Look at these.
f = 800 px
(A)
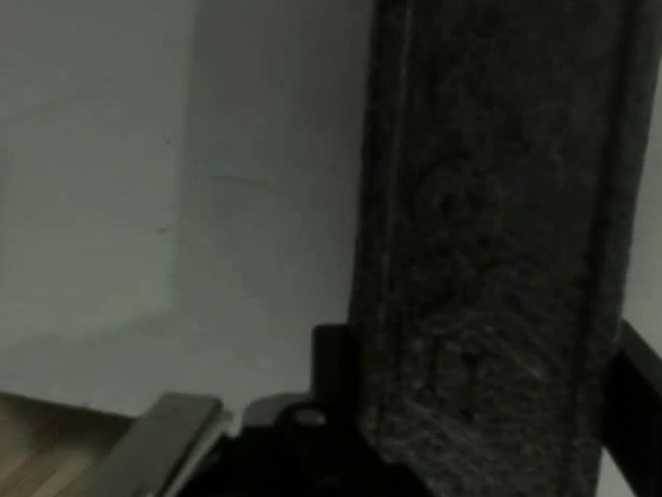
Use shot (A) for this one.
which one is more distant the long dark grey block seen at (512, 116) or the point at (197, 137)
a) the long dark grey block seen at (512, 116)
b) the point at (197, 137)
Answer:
b
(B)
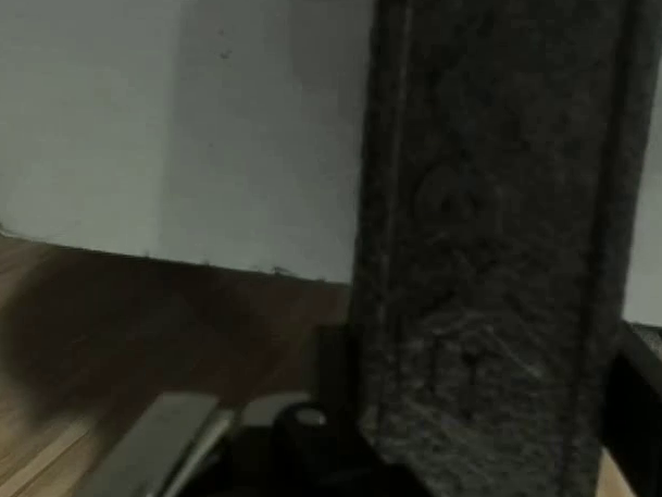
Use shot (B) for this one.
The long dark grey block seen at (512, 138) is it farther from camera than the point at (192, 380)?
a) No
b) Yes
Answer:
a
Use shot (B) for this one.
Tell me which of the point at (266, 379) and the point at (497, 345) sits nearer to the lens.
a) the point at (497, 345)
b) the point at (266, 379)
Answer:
a
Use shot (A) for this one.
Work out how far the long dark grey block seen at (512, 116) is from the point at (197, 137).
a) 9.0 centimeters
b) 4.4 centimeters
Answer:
a
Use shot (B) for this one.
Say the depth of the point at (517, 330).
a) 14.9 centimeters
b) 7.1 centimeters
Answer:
a
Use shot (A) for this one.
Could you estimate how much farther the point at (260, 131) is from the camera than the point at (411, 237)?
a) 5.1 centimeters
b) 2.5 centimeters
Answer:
a
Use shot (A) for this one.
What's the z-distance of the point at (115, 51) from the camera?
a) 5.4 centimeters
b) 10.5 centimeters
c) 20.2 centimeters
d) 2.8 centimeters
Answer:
c
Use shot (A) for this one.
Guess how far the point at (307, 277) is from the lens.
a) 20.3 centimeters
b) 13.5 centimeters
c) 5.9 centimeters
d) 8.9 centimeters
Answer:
a
